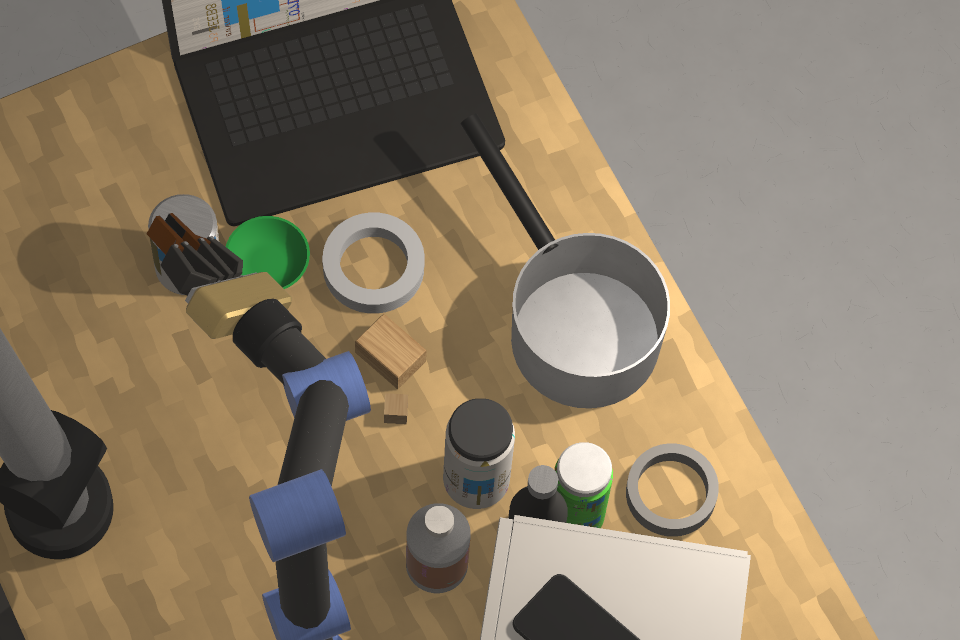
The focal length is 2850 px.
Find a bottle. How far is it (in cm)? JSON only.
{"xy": [437, 548], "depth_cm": 292.5}
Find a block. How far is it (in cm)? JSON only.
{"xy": [390, 351], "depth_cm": 309.7}
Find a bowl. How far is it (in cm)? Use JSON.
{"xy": [271, 248], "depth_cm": 317.6}
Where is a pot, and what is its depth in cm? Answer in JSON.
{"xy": [579, 303], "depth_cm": 316.1}
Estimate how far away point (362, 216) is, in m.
3.173
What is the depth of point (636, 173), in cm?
420.2
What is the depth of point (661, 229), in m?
4.166
